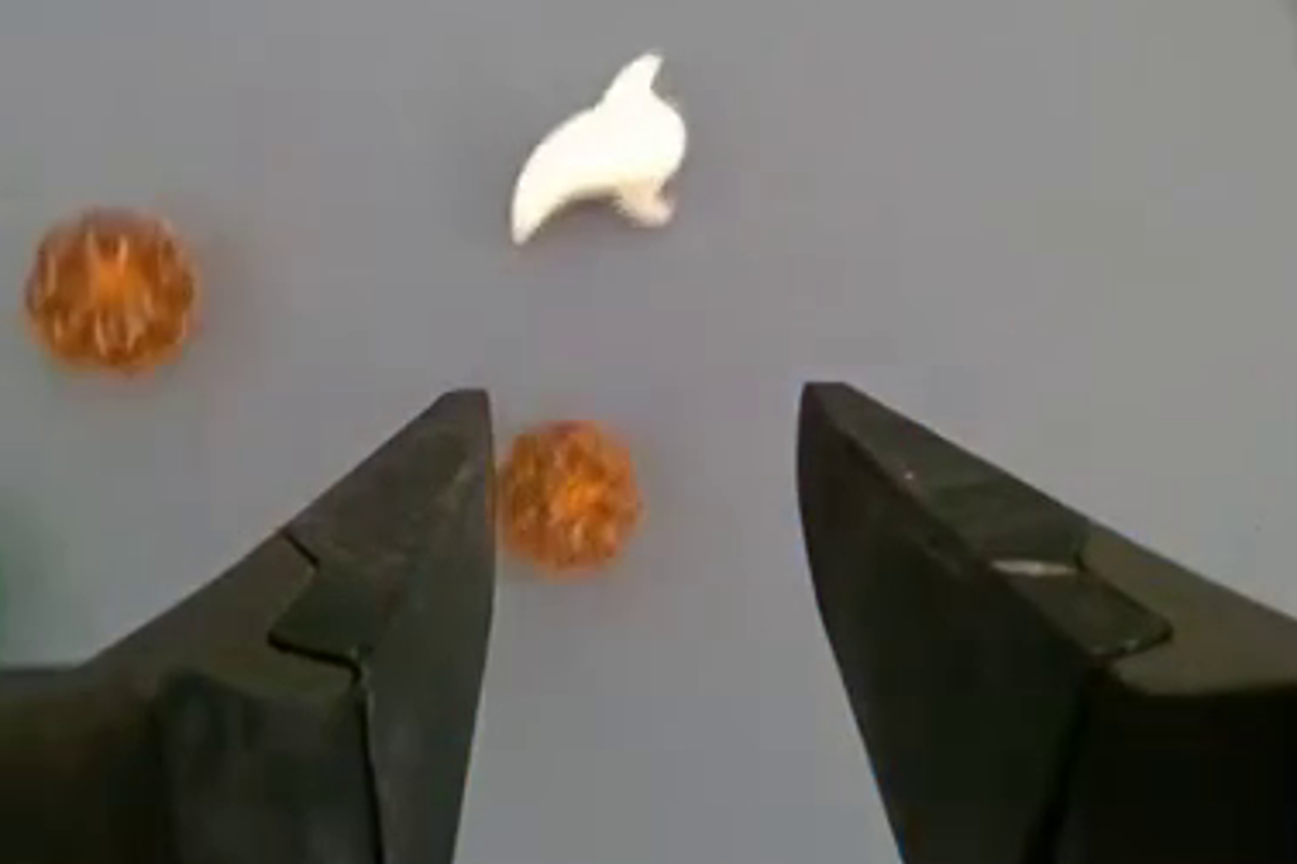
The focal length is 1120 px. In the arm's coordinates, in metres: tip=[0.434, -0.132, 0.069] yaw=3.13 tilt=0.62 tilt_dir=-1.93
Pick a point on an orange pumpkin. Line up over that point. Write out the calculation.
Orange pumpkin: pixel (565, 493)
Going straight down, the gripper lands at: (486, 483)
Error right in the picture ≈ 0.010 m
Error up in the picture ≈ -0.002 m
Picture right, in the arm's axes = (cos(yaw), sin(yaw)) = (cos(3.13), sin(3.13)) = (-1.000, 0.012)
Picture up, in the arm's axes = (-sin(yaw), cos(yaw)) = (-0.012, -1.000)
Move = error right × picture right + error up × picture up = 0.010 × (-1.000, 0.012) + (-0.002) × (-0.012, -1.000) = (-0.010, 0.002) m
Target = tip + move = (0.434, -0.132) + (-0.010, 0.002) = (0.424, -0.130) m
Length of the move = √((-0.010)² + 0.002²) = 0.010 m
Lined up before the move (within 0.02 m)? 0.010 < 0.02, so yes
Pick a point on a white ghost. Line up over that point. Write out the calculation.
White ghost: pixel (600, 163)
Going straight down, the gripper lands at: (486, 483)
Error right in the picture ≈ 0.015 m
Error up in the picture ≈ 0.050 m
Picture right, in the arm's axes = (cos(yaw), sin(yaw)) = (cos(3.13), sin(3.13)) = (-1.000, 0.012)
Picture up, in the arm's axes = (-sin(yaw), cos(yaw)) = (-0.012, -1.000)
Move = error right × picture right + error up × picture up = 0.015 × (-1.000, 0.012) + 0.050 × (-0.012, -1.000) = (-0.016, -0.050) m
Target = tip + move = (0.434, -0.132) + (-0.016, -0.050) = (0.418, -0.182) m
Length of the move = √((-0.016)² + (-0.050)²) = 0.052 m
Lined up before the move (within 0.02 m)? 0.052 ≥ 0.02, so no
